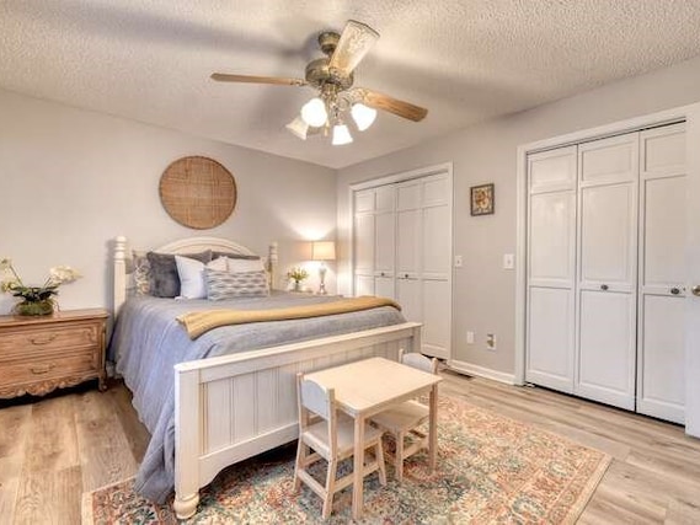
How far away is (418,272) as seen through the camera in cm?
384

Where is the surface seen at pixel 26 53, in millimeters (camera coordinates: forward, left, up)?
(2252, 1976, 1280)

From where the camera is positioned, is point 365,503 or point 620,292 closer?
point 365,503

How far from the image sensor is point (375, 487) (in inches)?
66.0

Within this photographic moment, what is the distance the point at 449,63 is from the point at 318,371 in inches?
79.5

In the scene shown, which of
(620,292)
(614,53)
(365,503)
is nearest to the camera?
(365,503)

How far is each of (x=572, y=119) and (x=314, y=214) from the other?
115 inches

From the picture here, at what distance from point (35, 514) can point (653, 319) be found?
3.50m

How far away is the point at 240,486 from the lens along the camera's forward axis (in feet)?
5.58

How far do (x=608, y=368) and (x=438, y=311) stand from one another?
148 cm

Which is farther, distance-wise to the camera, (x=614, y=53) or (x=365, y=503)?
(x=614, y=53)

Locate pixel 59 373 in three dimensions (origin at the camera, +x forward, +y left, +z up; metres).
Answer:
(2.70, 2.13, -0.81)

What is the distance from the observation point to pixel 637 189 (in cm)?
238

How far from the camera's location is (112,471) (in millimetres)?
1828

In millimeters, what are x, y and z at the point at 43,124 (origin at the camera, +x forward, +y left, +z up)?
(2912, 2422, 1092)

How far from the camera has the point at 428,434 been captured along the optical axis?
183cm

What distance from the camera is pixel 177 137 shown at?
3541mm

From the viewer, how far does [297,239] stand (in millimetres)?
4453

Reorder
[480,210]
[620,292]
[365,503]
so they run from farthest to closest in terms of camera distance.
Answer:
[480,210], [620,292], [365,503]

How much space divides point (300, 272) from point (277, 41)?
267 cm

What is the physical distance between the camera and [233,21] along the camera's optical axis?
1.88 metres

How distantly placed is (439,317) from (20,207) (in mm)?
3677

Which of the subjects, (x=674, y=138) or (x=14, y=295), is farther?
(x=14, y=295)
